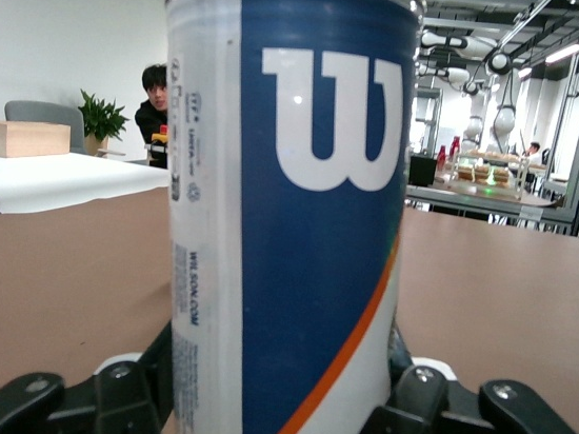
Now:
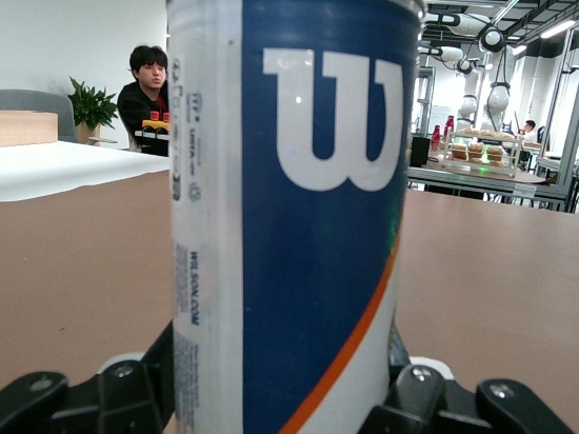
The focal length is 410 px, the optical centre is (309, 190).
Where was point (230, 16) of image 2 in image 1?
moved
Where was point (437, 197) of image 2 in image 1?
[442, 217]
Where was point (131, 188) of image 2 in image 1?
[143, 202]
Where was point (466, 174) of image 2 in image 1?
[472, 195]
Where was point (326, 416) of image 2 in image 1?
moved
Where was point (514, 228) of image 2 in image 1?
[523, 251]
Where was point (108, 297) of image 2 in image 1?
[126, 313]
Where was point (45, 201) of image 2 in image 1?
[60, 214]
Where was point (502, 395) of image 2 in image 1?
on the gripper
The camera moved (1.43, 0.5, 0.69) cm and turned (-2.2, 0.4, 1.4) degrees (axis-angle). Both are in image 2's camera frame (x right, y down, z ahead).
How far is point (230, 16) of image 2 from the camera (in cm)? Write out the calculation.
In image 1: it moved, so can't triangulate
Depth ≈ 7.5 cm
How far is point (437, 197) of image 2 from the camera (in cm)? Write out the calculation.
In image 1: (442, 217)
Lens distortion: small
Without the rotation = (442, 217) rotated by (2.2, -0.4, -1.4) degrees = (439, 198)
Shift in x = 439 - 437 = 2 px, too small to triangulate
Depth ≈ 106.2 cm
